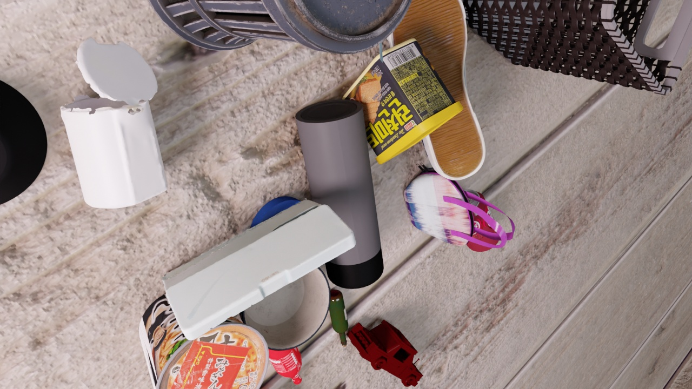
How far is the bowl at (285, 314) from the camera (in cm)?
62.2
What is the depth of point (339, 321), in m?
0.749
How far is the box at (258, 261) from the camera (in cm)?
54.4
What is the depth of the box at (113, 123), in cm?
45.4
